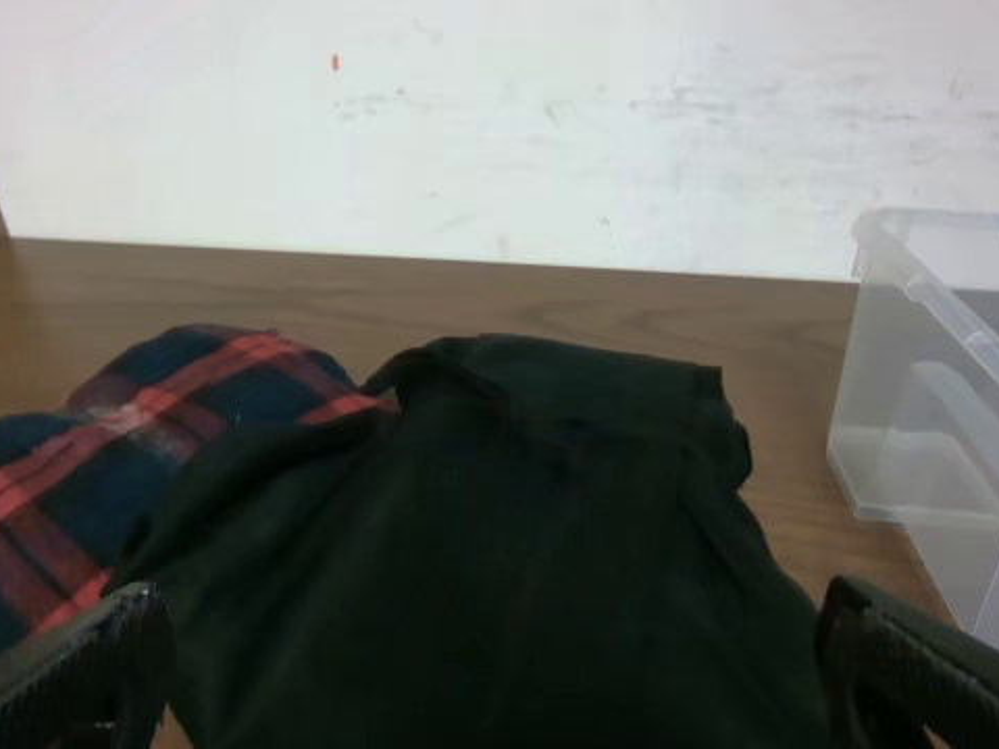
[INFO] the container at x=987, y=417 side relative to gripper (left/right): right
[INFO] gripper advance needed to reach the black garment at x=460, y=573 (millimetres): 129
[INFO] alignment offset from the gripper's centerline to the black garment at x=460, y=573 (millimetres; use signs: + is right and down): [-7, 110]
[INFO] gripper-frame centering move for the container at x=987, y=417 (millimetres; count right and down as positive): [180, 45]
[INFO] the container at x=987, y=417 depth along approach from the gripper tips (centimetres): 13.6
